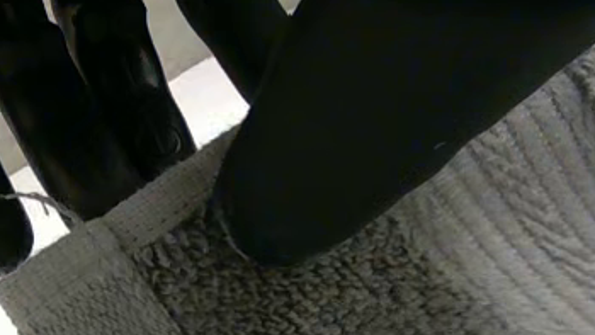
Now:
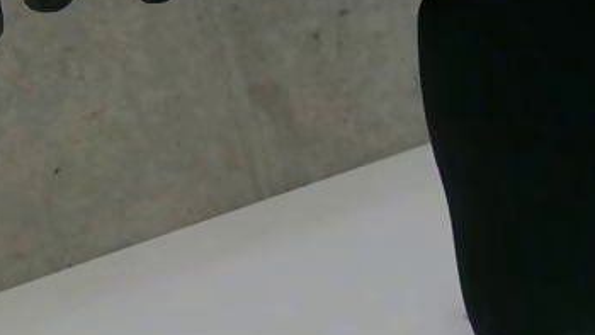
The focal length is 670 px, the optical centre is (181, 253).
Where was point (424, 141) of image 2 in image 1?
out of view
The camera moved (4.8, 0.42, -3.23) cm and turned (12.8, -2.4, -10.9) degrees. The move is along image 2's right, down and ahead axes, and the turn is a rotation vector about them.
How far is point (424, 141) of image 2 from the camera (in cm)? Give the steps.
In image 1: out of view, so can't triangulate
Estimated depth ≈ 77.0 cm
